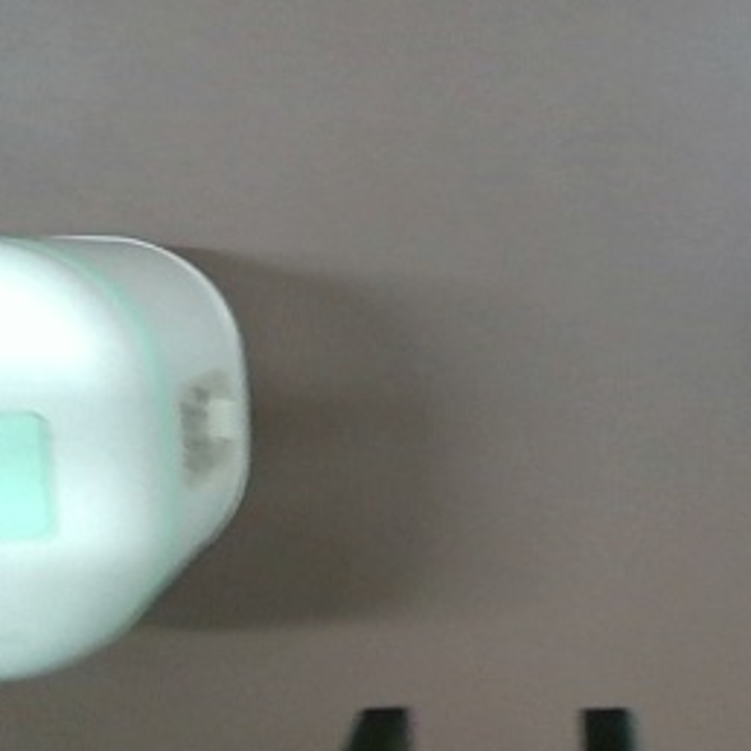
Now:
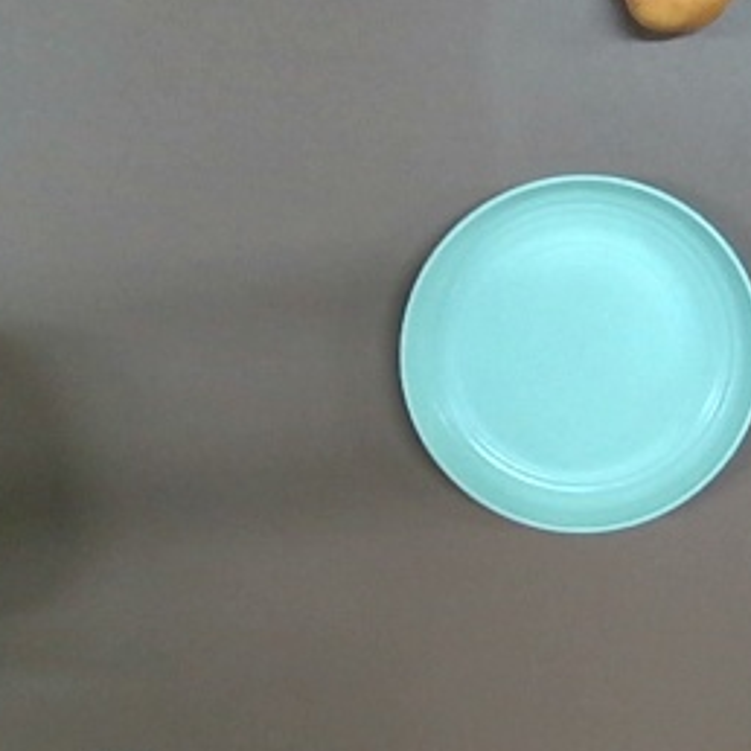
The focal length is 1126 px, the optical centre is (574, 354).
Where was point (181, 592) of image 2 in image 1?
[536, 595]
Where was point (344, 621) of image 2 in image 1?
[717, 641]
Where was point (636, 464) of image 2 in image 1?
out of view
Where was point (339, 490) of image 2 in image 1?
[729, 488]
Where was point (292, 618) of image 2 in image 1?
[658, 634]
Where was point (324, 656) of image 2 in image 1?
[689, 680]
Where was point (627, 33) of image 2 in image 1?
out of view
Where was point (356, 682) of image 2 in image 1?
[721, 714]
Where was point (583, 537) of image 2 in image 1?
out of view
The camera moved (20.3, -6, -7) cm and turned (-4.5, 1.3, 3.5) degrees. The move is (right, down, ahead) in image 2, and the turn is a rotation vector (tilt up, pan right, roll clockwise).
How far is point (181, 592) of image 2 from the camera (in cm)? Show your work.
In image 1: (536, 595)
Lens distortion: small
Corrected for the turn = (536, 595) rotated by (4.5, -1.3, -3.5) degrees = (523, 507)
Shift in x = 523 - 181 = 342 px
Pixels from centre = 523 - 574 = -51 px
Depth = (focal length * move right - pixels from centre * move ahead) / shift = (1126 * 20.3 - (-51) * (-7)) / 342 = (22857.8 - 357) / 342 = 22500.8 / 342 = 65.8 cm
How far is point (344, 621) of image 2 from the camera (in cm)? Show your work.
In image 1: (717, 641)
Lens distortion: small
Corrected for the turn = (717, 641) rotated by (4.5, -1.3, -3.5) degrees = (703, 540)
Shift in x = 703 - 344 = 359 px
Pixels from centre = 703 - 574 = 129 px
Depth = (focal length * move right - pixels from centre * move ahead) / shift = (1126 * 20.3 - 129 * (-7)) / 359 = (22857.8 - (-903)) / 359 = 23760.8 / 359 = 66.2 cm
